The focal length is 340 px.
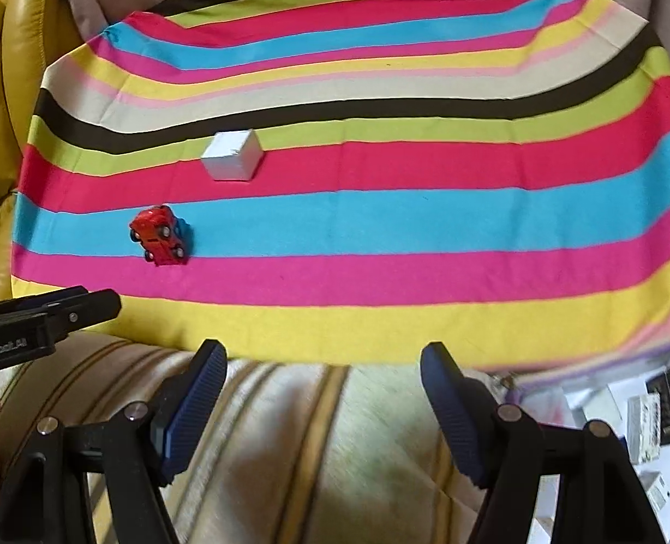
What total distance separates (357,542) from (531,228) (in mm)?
246

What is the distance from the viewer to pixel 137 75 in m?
0.434

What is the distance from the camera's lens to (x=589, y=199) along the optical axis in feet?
0.754

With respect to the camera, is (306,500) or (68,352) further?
(68,352)

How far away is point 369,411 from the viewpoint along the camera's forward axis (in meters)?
0.156

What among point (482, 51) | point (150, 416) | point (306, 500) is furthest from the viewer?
point (482, 51)

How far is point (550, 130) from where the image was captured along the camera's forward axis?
27.9 centimetres

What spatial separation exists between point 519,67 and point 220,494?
53.1 cm

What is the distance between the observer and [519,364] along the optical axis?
0.191 meters

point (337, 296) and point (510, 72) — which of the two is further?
point (510, 72)

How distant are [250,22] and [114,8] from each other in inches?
11.36

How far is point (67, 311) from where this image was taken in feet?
0.449

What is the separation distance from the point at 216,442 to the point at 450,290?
0.175m

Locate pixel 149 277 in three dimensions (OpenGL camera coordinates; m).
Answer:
(-0.166, -0.007, -0.269)

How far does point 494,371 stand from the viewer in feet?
0.635

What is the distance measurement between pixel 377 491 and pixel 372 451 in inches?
0.79

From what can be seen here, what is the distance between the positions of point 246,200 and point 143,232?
9.9 centimetres

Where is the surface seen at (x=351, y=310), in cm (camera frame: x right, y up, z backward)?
(1.1, -2.6, -22.9)

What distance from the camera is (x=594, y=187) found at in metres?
0.231

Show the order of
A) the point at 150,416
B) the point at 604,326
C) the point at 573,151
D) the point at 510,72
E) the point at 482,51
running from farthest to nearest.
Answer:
the point at 482,51 > the point at 510,72 > the point at 573,151 > the point at 604,326 > the point at 150,416

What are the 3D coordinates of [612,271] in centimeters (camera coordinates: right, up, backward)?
(22.0, -0.3, -19.9)

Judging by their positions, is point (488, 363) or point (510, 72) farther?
point (510, 72)

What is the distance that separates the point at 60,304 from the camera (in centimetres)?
13.4
